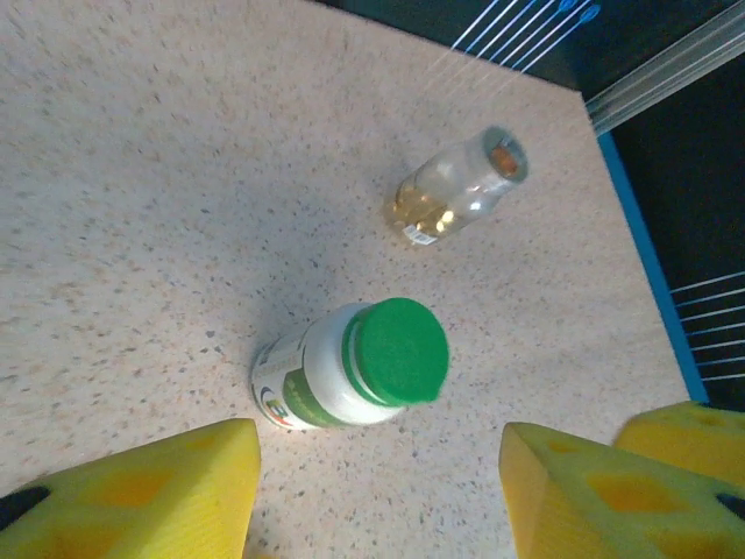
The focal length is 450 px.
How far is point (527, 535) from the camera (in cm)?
7.9
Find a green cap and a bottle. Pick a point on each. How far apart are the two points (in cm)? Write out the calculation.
Green cap: pixel (399, 344), depth ≈ 16.6 cm
Bottle: pixel (368, 361), depth ≈ 15.7 cm
Gap in the image plane ≈ 1.2 cm
Depth gap = 16.6 − 15.7 = 0.9 cm
Straight-line distance = √(gap in the image plane² + depth gap²) = √(1.2² + 0.9²) = 1.5 cm
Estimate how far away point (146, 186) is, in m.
0.240
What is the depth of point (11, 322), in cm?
19.1
